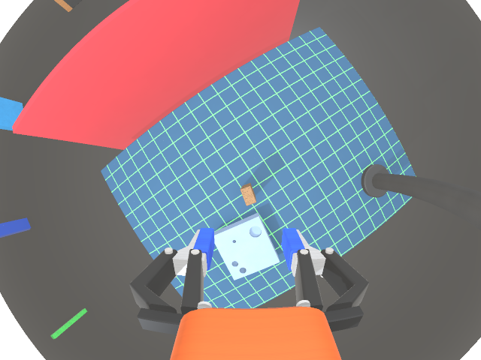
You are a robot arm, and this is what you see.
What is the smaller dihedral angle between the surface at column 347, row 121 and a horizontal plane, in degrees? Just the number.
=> 0
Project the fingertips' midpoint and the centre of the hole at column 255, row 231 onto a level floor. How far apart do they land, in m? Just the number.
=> 0.096
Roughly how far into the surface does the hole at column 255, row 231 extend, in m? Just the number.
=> 0.010
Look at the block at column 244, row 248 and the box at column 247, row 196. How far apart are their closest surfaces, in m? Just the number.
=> 0.042
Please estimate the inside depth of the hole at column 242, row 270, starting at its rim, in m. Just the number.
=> 0.031
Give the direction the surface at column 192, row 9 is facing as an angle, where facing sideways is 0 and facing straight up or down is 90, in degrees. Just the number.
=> 0
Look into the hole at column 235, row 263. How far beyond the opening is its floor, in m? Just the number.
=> 0.015
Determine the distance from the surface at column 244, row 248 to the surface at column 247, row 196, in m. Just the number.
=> 0.152
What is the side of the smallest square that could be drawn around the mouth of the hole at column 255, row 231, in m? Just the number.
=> 0.028
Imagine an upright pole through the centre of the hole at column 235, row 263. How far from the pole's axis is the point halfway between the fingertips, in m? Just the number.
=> 0.182
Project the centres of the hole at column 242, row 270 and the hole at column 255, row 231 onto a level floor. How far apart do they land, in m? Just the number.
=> 0.105
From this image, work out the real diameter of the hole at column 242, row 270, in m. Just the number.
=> 0.017
